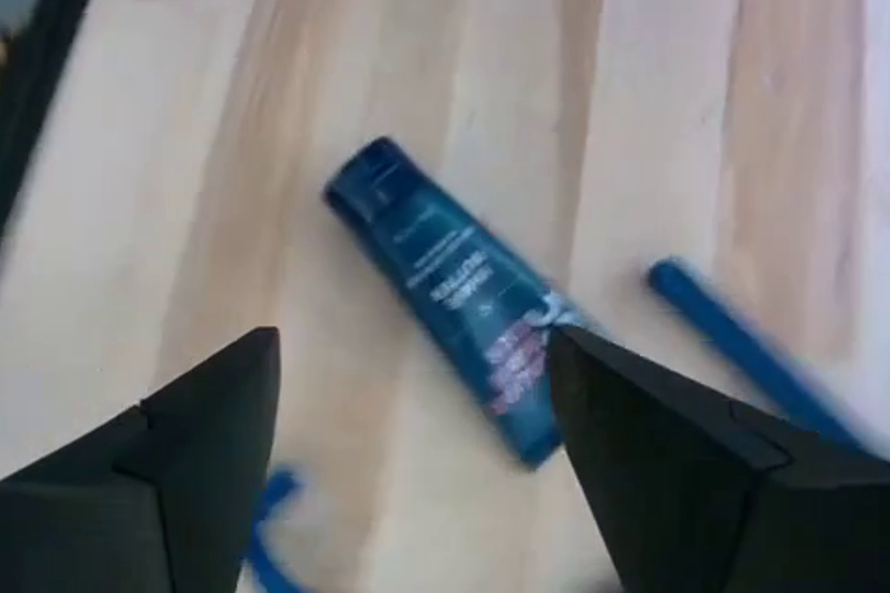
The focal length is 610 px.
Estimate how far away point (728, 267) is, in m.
0.188
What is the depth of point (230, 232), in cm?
20.1
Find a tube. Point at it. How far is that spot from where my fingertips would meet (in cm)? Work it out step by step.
Where the fingertips would meet: at (426, 361), depth ≈ 10.9 cm
Tube: at (458, 297), depth ≈ 17.9 cm
Forward = object depth − fingertip depth = 17.9 − 10.9 = 7.0 cm
Right of the fingertips ≈ 1.6 cm
Down from the fingertips ≈ -0.7 cm
Straight-line distance = √(forward² + right² + down²) = √(7.0² + 1.6² + (-0.7)²) = 7.2 cm
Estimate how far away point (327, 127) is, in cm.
20.8
